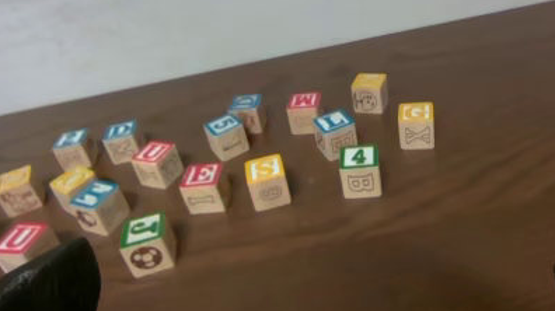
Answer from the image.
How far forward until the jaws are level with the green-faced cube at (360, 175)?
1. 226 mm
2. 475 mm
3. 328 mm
1.
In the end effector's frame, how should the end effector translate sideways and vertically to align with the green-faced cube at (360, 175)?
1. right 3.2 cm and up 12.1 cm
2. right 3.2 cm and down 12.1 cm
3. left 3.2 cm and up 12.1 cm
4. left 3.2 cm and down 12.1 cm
2.
